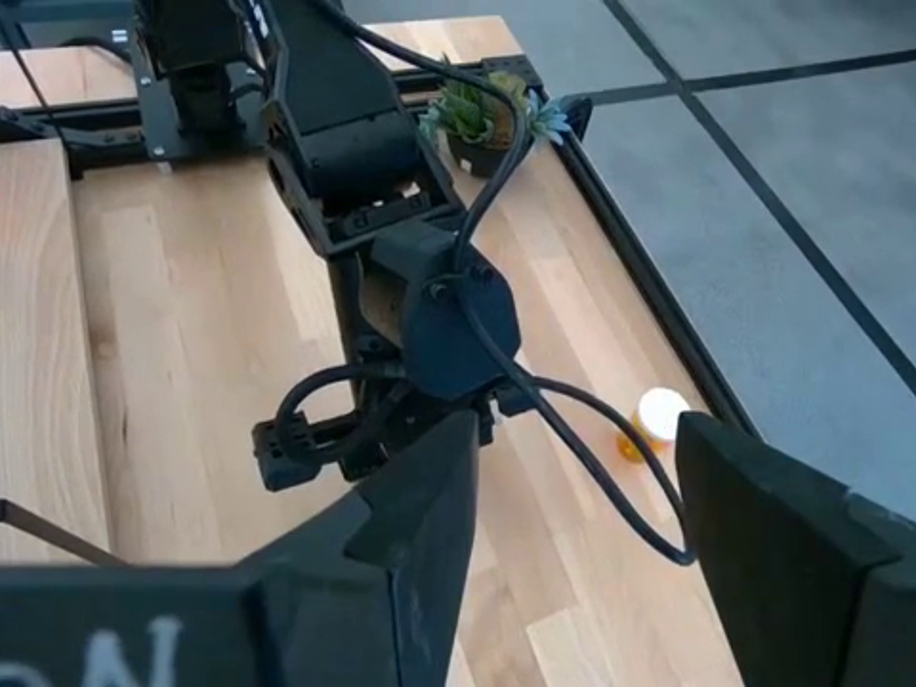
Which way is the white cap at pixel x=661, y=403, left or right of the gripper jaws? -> Right.
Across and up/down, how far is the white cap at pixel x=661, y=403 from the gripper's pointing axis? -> Right: 11.1 centimetres, down: 17.2 centimetres.
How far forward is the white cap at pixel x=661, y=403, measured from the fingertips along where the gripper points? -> Approx. 35.8 centimetres.
